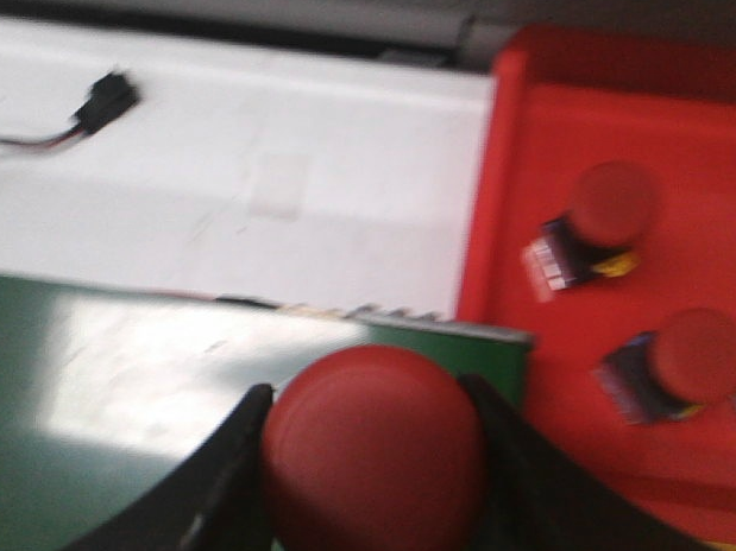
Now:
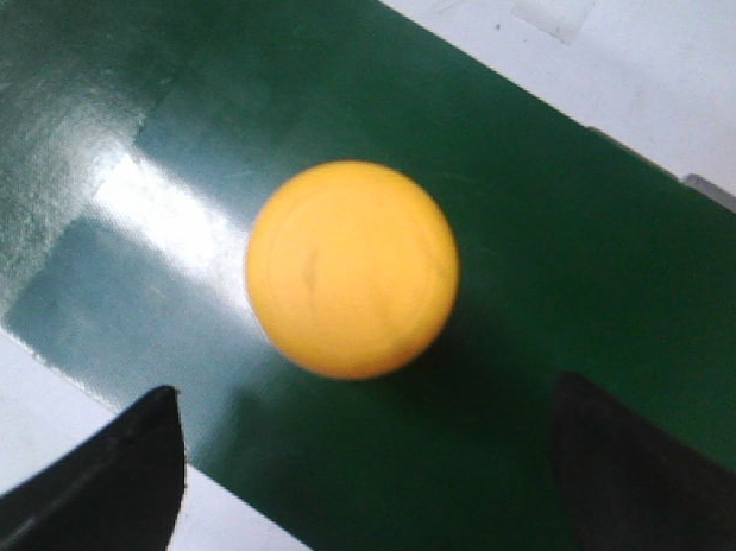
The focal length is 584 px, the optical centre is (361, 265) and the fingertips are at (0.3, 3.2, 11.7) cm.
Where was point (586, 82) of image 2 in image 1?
[319, 241]
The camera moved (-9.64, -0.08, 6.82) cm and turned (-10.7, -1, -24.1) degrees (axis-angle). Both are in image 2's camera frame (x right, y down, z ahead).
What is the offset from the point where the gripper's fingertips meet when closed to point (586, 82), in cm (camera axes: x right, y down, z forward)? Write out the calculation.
In image 1: (319, 241)
Lens distortion: small
Corrected for the turn = (319, 241) rotated by (10.7, 1, 24.1) degrees = (365, 119)
Parallax in x = 365 - 586 = -221 px
Pixels from centre = 365 - 361 = 4 px
Depth = (focal length × move right - pixels from centre × move ahead) / parallax = (584 × (-9.64) - 4 × 6.82) / (-221) = (-5629.76 - 27.28) / (-221) = -5657.04 / (-221) = 25.6 cm
Right of the camera = (x - centre x) × depth / focal length = (586 - 361) × 25.6 / 584 = 9.9 cm
Down from the camera = (y - centre y) × depth / focal length = (82 - 265) × 25.6 / 584 = -8.0 cm
Offset = (right, down, depth) - fingertips = (9.9, -8.0, 25.6) - (0.3, 3.2, 11.7) = (9.6, -11.2, 13.9) cm
Would closing now pinch that exact spot? no
